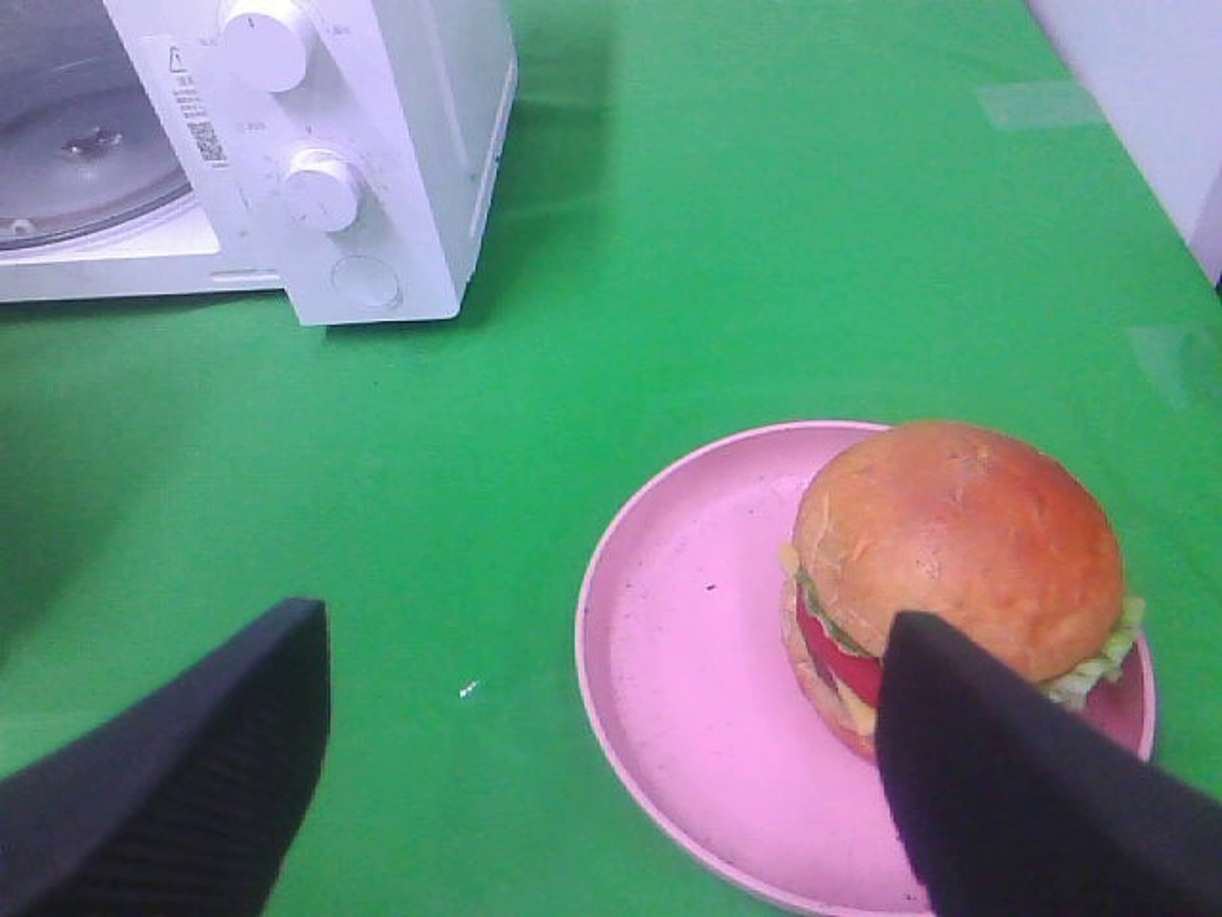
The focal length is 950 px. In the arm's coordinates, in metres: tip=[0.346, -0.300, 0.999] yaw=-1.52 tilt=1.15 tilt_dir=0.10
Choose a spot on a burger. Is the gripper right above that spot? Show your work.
Burger: at (955, 572)
Going straight down, the gripper lands: below the image
Gap right in the image: about 0.088 m
Gap up in the image: about 0.098 m
Image right, in the arm's axes = (cos(yaw), sin(yaw)) = (cos(-1.52), sin(-1.52)) = (0.051, -0.999)
Image up, in the arm's axes = (-sin(yaw), cos(yaw)) = (0.999, 0.051)
Move = gap right * image right + gap up * image up = 0.088 * (0.051, -0.999) + 0.098 * (0.999, 0.051) = (0.102, -0.083) m
Target = tip + move = (0.346, -0.300) + (0.102, -0.083) = (0.448, -0.383) m
Length of the move = sqrt(0.102^2 + (-0.083)^2) = 0.132 m
Lined up (within 0.02 m)? 0.132 >= 0.02, so no
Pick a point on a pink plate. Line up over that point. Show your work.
Pink plate: at (690, 667)
Going straight down, the gripper lands: below the image
Gap right in the image: about 0.012 m
Gap up in the image: about 0.136 m
Image right, in the arm's axes = (cos(yaw), sin(yaw)) = (cos(-1.52), sin(-1.52)) = (0.051, -0.999)
Image up, in the arm's axes = (-sin(yaw), cos(yaw)) = (0.999, 0.051)
Move = gap right * image right + gap up * image up = 0.012 * (0.051, -0.999) + 0.136 * (0.999, 0.051) = (0.136, -0.005) m
Target = tip + move = (0.346, -0.300) + (0.136, -0.005) = (0.482, -0.305) m
Length of the move = sqrt(0.136^2 + (-0.005)^2) = 0.136 m
Already lined up (within 0.02 m)? 0.136 >= 0.02, so no
